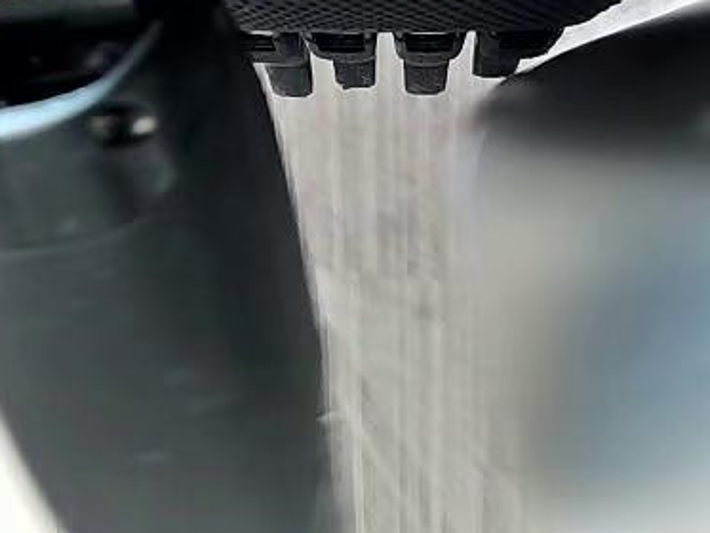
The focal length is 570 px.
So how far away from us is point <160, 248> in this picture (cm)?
5.1 centimetres
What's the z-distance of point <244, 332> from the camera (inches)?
2.3 inches
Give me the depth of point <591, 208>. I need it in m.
0.204 metres
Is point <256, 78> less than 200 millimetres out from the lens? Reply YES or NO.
YES
